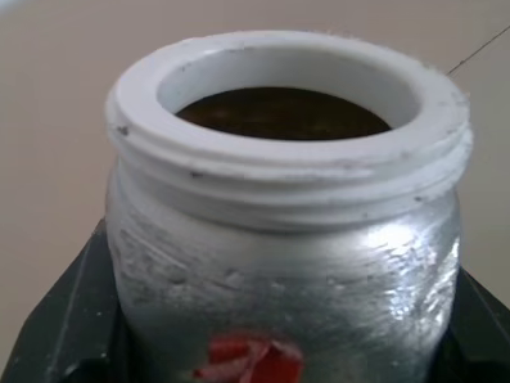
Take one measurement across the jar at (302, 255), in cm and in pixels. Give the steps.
Physical size ≈ 4.2 cm
Endpoints: (112, 251), (458, 259)
Apparent size = √((458 − 112)² + (259 − 251)²) = 346 px
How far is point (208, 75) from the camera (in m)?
0.070
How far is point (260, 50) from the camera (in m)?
0.069
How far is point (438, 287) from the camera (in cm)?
5.8
